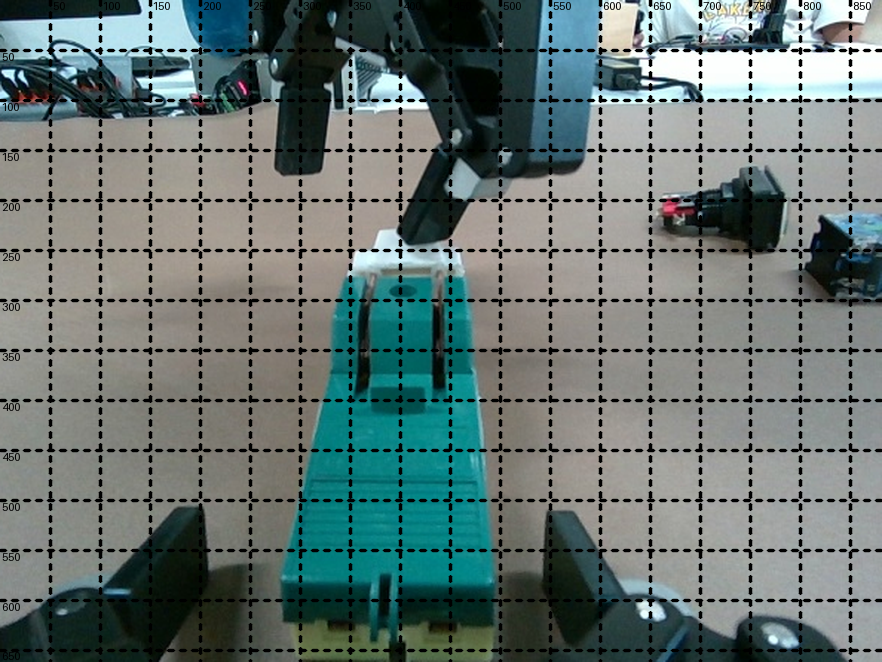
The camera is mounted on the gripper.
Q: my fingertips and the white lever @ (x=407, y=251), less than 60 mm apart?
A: no
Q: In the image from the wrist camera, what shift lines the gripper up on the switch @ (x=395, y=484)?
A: 7 mm to the right, 29 mm up
